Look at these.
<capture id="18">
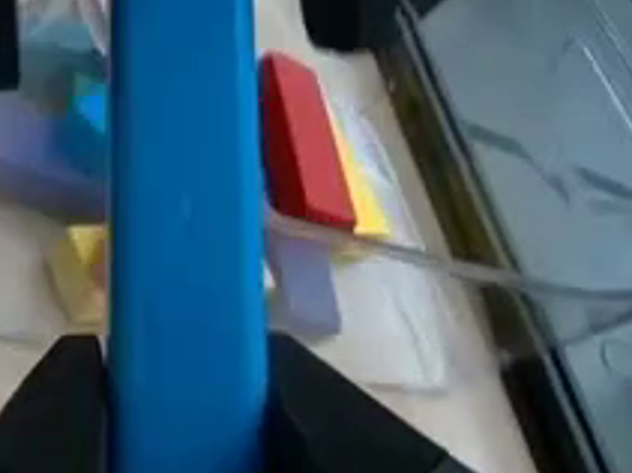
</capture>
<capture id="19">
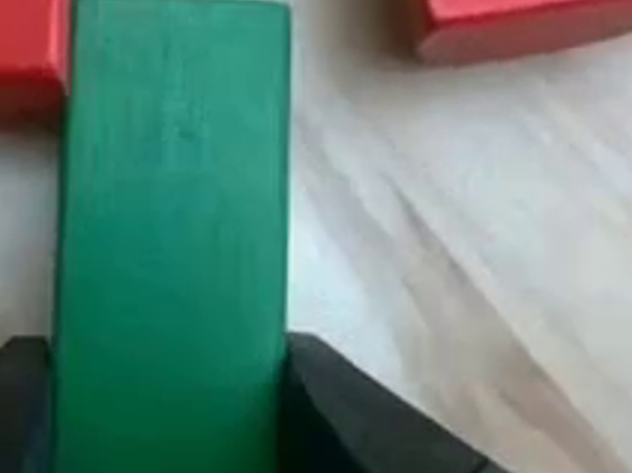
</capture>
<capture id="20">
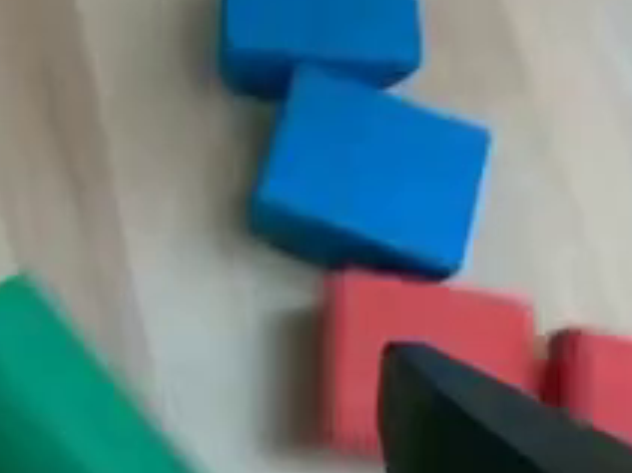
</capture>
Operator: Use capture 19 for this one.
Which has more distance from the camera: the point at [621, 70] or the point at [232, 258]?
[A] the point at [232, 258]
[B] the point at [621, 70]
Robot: B
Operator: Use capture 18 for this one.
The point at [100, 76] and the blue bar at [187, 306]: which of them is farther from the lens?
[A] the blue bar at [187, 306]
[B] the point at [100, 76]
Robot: B
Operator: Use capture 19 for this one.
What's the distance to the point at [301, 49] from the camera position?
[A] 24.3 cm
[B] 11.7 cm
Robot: B
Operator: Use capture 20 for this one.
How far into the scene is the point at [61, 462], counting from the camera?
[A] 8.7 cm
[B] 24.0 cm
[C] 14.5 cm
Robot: C
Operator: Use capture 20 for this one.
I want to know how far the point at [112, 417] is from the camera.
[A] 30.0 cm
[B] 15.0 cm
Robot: B
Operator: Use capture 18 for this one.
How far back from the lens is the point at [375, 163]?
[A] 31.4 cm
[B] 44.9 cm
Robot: B
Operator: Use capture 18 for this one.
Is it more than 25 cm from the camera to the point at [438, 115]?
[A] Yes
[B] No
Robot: A
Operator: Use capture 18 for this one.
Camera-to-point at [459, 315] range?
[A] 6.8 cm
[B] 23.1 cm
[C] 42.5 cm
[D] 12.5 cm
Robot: C
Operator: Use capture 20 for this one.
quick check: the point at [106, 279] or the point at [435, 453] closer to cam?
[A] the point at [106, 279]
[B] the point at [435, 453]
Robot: B
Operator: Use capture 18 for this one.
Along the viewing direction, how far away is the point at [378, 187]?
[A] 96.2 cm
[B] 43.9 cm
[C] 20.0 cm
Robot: B
